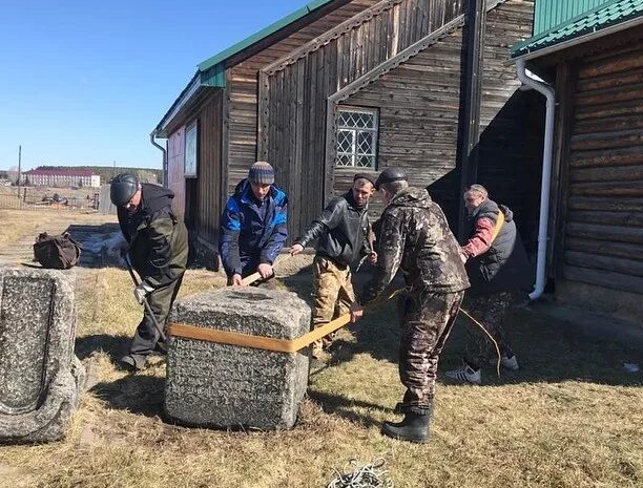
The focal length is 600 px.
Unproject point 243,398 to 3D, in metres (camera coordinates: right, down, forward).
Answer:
(-0.52, 1.02, 4.03)

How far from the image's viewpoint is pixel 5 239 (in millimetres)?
16592

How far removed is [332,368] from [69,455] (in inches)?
97.8

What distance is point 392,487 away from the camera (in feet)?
11.0

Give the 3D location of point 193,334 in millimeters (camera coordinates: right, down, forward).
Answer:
(-843, 599, 4042)

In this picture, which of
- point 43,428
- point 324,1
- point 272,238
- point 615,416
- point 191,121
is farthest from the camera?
point 191,121

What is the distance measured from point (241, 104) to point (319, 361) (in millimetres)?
5224

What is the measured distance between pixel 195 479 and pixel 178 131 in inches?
562

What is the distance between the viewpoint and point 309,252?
10.2 metres

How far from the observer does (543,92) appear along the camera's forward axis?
8.31 meters

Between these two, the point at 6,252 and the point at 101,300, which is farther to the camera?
the point at 6,252

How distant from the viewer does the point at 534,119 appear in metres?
10.6

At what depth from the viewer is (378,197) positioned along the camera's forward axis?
10.4 m

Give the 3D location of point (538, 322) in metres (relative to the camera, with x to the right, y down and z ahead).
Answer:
(2.72, 0.99, 7.45)

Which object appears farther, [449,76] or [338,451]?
[449,76]

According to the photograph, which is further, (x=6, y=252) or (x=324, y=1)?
(x=6, y=252)

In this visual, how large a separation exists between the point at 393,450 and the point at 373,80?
7.47 m

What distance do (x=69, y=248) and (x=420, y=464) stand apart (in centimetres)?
274

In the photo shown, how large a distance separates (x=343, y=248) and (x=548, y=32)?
4975 millimetres

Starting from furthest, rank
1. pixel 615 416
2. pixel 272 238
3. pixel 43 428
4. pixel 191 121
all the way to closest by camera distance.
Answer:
pixel 191 121 → pixel 272 238 → pixel 615 416 → pixel 43 428

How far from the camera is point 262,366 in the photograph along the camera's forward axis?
13.1ft

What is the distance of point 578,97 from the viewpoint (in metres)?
8.05

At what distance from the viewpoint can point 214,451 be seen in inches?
147
